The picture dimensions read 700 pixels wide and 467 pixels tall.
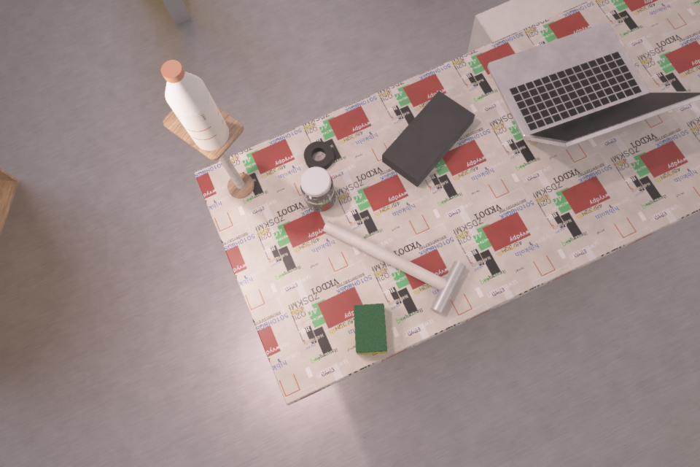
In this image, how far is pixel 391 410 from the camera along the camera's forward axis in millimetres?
1838

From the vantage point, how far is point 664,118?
1.264 meters

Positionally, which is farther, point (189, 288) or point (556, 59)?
point (189, 288)

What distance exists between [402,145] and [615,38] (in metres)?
0.559

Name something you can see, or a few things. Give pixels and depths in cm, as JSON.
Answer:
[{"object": "hammer", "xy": [405, 265], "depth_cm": 117.3}, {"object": "jar", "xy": [318, 189], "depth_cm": 115.9}]

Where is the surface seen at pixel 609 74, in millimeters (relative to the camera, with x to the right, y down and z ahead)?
(577, -353, 1292)

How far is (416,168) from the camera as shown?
1.228m

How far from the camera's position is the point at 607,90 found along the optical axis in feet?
4.201

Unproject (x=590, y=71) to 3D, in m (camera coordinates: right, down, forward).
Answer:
(0.538, -0.363, 1.298)

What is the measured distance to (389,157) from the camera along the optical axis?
1.239 meters

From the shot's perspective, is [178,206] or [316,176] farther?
[178,206]

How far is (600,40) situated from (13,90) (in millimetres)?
2156

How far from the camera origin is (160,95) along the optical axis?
225.9 centimetres

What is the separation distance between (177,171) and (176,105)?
1.342 meters

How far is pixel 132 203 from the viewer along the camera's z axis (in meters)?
2.122

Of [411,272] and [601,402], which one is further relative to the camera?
[601,402]

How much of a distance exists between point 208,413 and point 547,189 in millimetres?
1277

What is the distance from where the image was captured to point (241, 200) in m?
1.269
